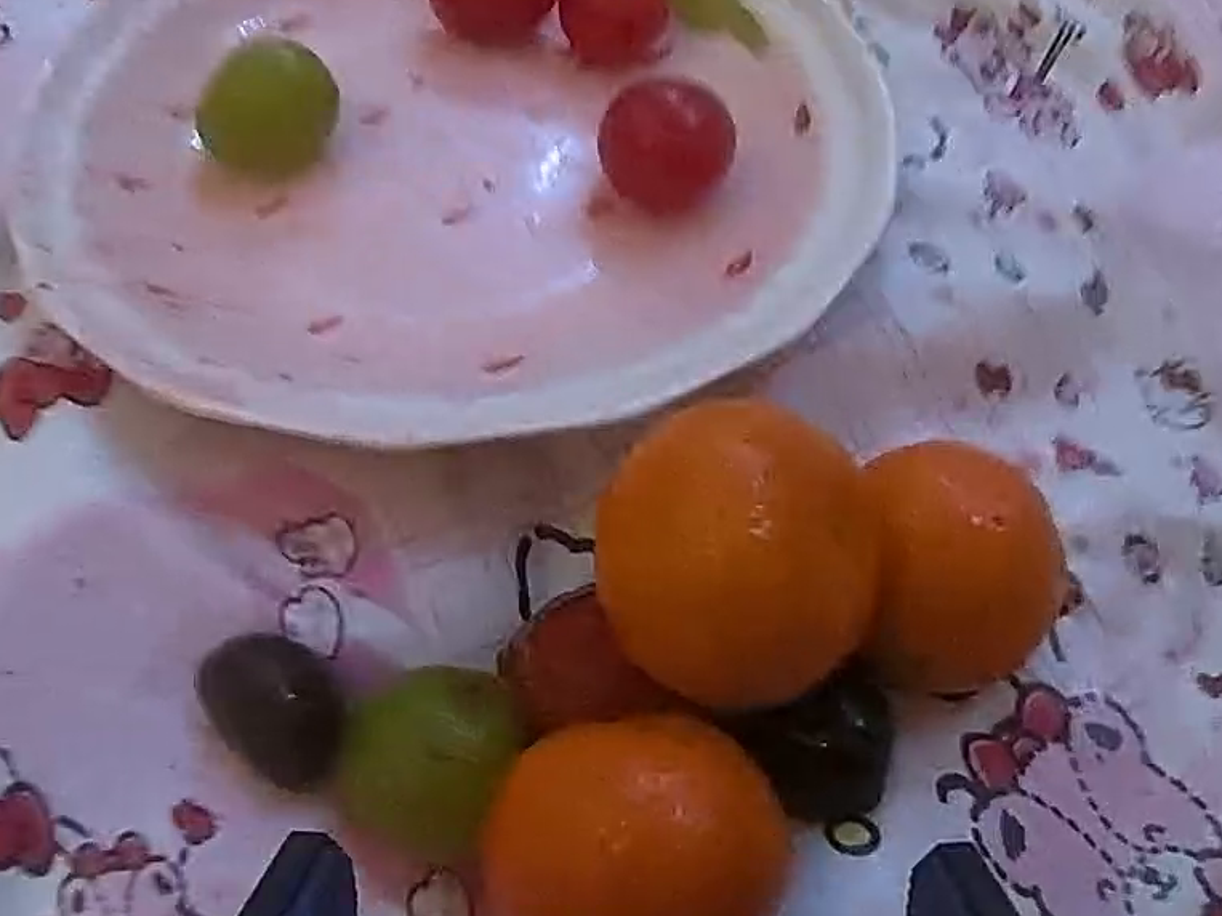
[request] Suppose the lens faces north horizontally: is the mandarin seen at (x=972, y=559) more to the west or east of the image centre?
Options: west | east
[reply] east
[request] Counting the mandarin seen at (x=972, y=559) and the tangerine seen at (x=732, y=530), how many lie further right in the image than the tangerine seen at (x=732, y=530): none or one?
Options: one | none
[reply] one
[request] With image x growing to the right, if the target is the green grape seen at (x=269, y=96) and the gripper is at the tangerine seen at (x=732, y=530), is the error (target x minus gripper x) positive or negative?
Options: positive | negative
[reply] negative
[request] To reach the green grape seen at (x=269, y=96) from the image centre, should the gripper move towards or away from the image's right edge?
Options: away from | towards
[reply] away from
